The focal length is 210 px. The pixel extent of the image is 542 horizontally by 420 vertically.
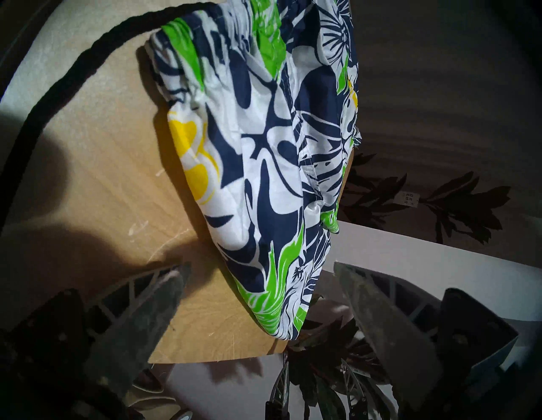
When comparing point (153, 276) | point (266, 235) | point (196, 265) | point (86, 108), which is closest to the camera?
point (86, 108)

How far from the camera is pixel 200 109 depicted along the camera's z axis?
3.16 inches

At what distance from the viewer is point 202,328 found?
0.151 metres

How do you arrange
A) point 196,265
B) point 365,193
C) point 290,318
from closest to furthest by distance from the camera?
point 196,265, point 290,318, point 365,193

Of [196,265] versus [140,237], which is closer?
[140,237]

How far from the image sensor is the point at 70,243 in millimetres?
67

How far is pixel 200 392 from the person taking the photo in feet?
3.382

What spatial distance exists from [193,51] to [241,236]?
0.282ft

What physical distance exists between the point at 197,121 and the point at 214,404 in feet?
4.851

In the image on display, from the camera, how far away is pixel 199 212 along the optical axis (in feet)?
0.410

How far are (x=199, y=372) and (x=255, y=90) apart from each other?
1.494 meters

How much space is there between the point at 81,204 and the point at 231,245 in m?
0.070

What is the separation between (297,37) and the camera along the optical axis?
15.7cm

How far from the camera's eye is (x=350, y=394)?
23.2cm

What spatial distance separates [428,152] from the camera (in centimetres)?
101.7

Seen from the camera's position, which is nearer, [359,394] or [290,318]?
[359,394]

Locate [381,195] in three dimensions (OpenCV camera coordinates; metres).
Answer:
(0.636, -0.072, 1.097)

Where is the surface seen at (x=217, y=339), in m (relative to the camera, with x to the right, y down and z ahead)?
(-0.044, 0.118, 0.175)

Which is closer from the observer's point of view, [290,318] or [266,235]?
[266,235]

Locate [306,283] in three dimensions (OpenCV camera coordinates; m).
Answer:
(0.085, 0.161, 0.432)

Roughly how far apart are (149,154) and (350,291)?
112 millimetres

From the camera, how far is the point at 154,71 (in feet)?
0.232

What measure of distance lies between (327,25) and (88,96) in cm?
19.9
